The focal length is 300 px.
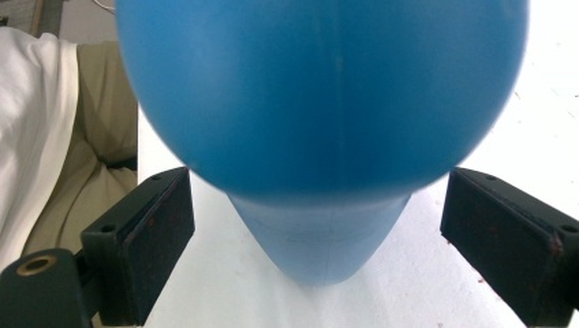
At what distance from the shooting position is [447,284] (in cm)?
16.6

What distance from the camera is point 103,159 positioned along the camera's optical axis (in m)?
0.410

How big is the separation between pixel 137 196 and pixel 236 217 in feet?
0.388

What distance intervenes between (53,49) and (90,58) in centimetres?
3.8

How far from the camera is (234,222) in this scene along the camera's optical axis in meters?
0.191

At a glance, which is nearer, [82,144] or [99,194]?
[99,194]

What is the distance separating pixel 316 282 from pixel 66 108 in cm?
35.1

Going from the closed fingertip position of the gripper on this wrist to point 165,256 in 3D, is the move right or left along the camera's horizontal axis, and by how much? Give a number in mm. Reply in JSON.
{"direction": "left", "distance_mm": 42}

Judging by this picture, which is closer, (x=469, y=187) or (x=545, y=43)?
(x=469, y=187)

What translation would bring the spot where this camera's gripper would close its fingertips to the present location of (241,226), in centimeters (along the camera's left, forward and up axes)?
(4.0, 7.7, -3.3)

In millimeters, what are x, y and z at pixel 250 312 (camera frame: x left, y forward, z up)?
(22, 169, -85)

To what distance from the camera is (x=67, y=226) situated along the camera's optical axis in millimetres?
292

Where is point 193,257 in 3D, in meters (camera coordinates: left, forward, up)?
(0.060, 0.184, -0.058)

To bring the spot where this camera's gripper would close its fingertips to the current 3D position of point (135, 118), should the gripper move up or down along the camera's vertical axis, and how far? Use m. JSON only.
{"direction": "up", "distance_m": 0.068}

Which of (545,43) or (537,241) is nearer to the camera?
(537,241)

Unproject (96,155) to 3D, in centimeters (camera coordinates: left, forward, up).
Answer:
(26.3, 40.2, 1.1)

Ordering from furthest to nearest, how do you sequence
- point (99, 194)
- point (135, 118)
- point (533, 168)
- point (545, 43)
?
point (135, 118)
point (99, 194)
point (545, 43)
point (533, 168)

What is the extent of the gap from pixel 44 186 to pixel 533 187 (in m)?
0.419

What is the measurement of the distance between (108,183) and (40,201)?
0.062 meters

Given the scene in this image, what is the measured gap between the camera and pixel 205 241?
18.7 centimetres

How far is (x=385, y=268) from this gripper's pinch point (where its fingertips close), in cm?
9.4

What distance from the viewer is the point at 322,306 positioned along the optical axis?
16.7 centimetres

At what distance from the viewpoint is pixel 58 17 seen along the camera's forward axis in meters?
1.317

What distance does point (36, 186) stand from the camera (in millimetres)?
297

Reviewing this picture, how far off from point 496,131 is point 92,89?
16.95 inches

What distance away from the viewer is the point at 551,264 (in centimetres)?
5.9

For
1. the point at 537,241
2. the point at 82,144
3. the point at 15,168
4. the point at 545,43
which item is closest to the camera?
the point at 537,241
